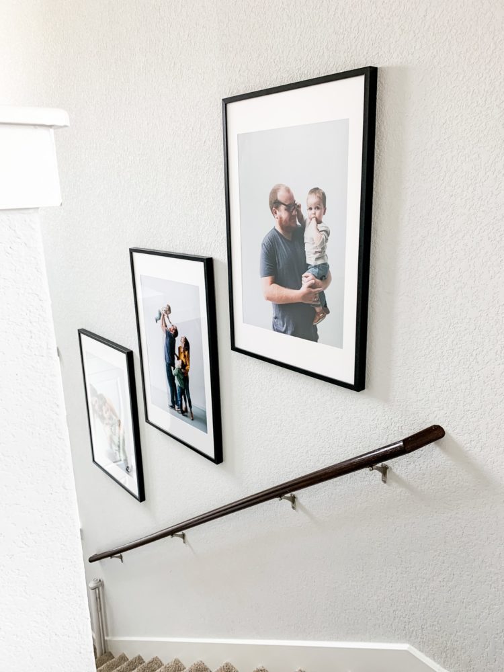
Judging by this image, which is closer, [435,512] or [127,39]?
[435,512]

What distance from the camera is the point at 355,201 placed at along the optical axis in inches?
56.9

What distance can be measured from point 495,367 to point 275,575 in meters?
1.27

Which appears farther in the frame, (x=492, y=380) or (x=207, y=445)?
(x=207, y=445)

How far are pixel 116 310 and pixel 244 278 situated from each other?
3.61 feet

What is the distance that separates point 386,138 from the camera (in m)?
1.38

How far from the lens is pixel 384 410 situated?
1554 mm

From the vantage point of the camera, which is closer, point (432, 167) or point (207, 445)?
point (432, 167)

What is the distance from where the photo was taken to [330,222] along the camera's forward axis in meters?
1.52

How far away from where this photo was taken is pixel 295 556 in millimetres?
1989

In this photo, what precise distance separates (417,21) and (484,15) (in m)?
0.16

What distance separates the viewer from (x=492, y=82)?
1.16 m

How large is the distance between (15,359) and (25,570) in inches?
10.8

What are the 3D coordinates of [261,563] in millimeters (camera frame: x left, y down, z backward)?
(-35, 887, -2162)

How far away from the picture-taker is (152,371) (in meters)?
2.53

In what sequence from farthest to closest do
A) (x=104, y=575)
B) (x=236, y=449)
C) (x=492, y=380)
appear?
1. (x=104, y=575)
2. (x=236, y=449)
3. (x=492, y=380)

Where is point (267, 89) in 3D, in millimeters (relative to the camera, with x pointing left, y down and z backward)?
(-45, -729, -1637)

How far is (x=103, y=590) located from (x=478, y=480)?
310 cm

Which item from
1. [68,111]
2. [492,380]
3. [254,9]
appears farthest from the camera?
[68,111]

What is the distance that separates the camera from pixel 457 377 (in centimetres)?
135

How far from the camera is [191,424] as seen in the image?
2.35 metres

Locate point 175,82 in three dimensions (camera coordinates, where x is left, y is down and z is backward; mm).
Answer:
(278, -921, -2018)

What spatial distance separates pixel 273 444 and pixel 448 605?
0.74 meters
